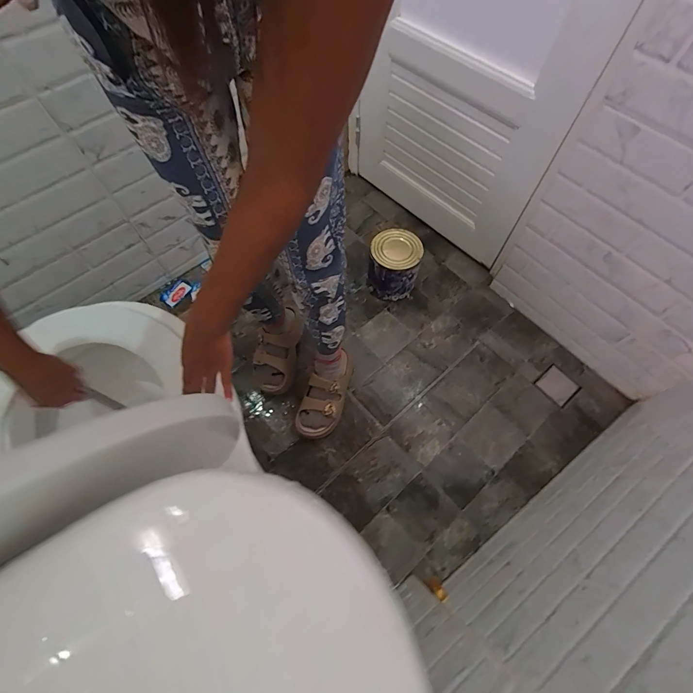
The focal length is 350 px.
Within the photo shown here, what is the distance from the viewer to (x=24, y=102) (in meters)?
0.621

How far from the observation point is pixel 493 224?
1007 mm

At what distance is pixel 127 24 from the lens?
1.168 ft

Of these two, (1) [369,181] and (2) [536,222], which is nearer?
(2) [536,222]

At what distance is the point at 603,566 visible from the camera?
1.517 ft

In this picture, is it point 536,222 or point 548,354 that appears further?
point 548,354

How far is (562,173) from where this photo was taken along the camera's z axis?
0.757m

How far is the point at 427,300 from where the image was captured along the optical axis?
3.649 ft

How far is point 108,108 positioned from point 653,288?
117.2 centimetres

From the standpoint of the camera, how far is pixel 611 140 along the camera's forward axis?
655mm

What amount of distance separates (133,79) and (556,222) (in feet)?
2.768

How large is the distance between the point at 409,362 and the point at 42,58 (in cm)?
97.4

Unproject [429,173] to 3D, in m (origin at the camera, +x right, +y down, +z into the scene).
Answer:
(0.256, -0.535, 1.093)

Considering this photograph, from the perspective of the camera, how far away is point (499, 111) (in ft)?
2.699

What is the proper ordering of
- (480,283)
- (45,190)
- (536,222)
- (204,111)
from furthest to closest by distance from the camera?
(480,283) → (536,222) → (45,190) → (204,111)

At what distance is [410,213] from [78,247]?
38.64 inches

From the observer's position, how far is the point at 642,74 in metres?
0.564

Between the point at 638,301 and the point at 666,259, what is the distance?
117mm

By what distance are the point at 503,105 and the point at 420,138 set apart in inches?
11.13

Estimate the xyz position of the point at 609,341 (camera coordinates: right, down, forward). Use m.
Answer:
(0.669, -0.013, 0.898)

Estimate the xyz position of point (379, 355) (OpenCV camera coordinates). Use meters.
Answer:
(0.096, 0.028, 1.033)

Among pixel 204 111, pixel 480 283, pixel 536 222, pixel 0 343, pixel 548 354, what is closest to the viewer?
pixel 0 343

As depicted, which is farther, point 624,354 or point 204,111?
point 624,354
